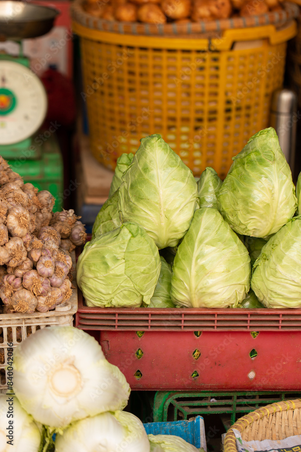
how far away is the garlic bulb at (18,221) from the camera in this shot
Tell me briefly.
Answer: About 1100 mm.
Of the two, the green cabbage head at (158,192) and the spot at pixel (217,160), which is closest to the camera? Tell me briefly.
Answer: Looks like the green cabbage head at (158,192).
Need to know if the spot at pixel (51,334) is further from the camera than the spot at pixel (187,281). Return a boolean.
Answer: false
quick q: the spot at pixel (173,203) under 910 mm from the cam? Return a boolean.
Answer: false
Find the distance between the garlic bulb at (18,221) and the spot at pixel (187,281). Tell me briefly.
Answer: Looks like 291 mm.
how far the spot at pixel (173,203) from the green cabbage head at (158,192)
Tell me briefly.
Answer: Around 31 mm.
